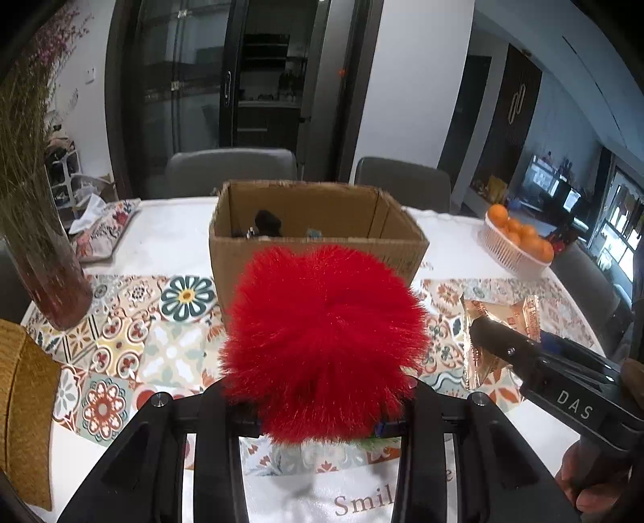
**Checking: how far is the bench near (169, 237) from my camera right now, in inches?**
about 17.2 in

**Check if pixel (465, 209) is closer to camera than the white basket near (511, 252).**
no

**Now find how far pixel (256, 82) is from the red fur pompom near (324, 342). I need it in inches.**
about 145.2 in

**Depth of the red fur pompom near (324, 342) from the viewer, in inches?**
about 2.7 in

